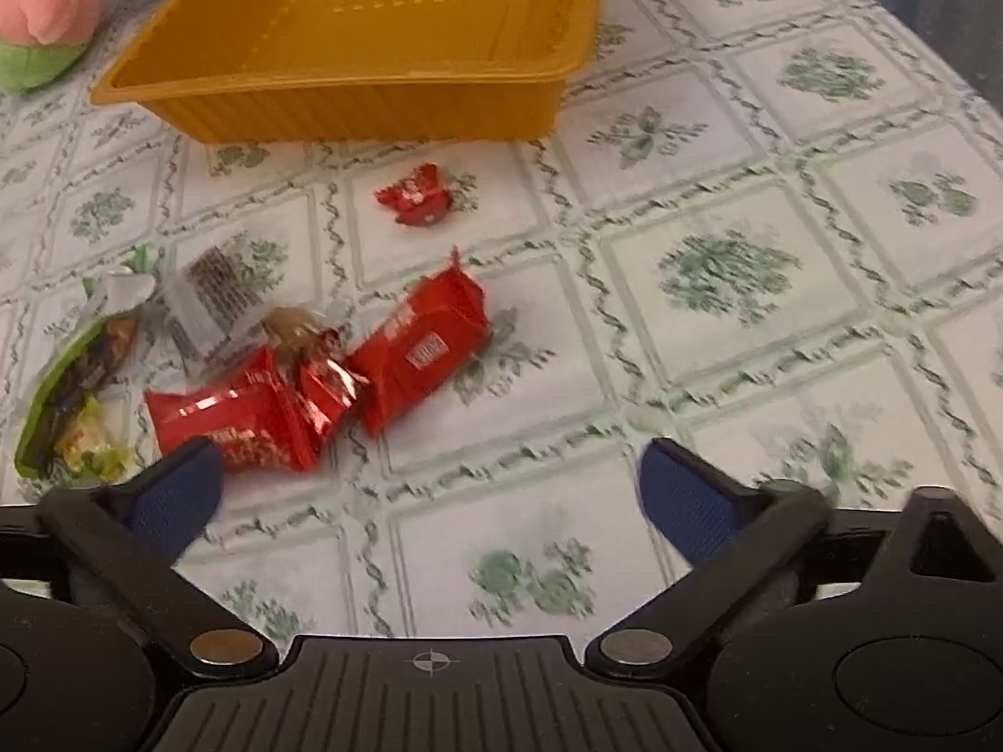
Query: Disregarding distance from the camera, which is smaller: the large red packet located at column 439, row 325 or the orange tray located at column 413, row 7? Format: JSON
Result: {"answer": "large red packet"}
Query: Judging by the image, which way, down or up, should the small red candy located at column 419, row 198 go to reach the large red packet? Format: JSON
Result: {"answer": "down"}
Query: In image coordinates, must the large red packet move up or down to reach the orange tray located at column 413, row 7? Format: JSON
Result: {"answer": "up"}
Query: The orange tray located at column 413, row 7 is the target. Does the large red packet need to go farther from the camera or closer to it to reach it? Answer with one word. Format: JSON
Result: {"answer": "farther"}
